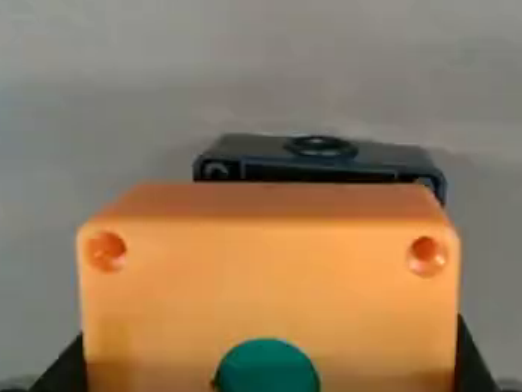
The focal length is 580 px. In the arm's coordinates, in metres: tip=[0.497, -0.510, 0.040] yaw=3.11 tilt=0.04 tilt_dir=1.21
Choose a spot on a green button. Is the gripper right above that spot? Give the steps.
Green button: at (266, 383)
Going straight down, the gripper lands at: (282, 327)
Error right in the picture ≈ 0.000 m
Error up in the picture ≈ 0.008 m (measured in the arm's xy plane; from this camera angle, the point appears below the landing spot)
Picture right, in the arm's axes = (cos(yaw), sin(yaw)) = (cos(3.11), sin(3.11)) = (-1.000, 0.032)
Picture up, in the arm's axes = (-sin(yaw), cos(yaw)) = (-0.032, -1.000)
Move = error right × picture right + error up × picture up = 0.000 × (-1.000, 0.032) + 0.008 × (-0.032, -1.000) = (0.000, -0.008) m
Target = tip + move = (0.497, -0.510) + (0.000, -0.008) = (0.497, -0.518) m
Distance to move = √(0.000² + (-0.008)²) = 0.008 m
Lined up (within 0.02 m)? 0.008 < 0.02, so yes
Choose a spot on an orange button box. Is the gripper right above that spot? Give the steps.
Orange button box: at (266, 332)
Going straight down, the gripper lands at: (282, 327)
Error right in the picture ≈ 0.000 m
Error up in the picture ≈ 0.019 m
Picture right, in the arm's axes = (cos(yaw), sin(yaw)) = (cos(3.11), sin(3.11)) = (-1.000, 0.032)
Picture up, in the arm's axes = (-sin(yaw), cos(yaw)) = (-0.032, -1.000)
Move = error right × picture right + error up × picture up = 0.000 × (-1.000, 0.032) + 0.019 × (-0.032, -1.000) = (-0.001, -0.019) m
Target = tip + move = (0.497, -0.510) + (-0.001, -0.019) = (0.496, -0.529) m
Distance to move = √((-0.001)² + (-0.019)²) = 0.019 m
Lined up (within 0.02 m)? 0.019 < 0.02, so yes
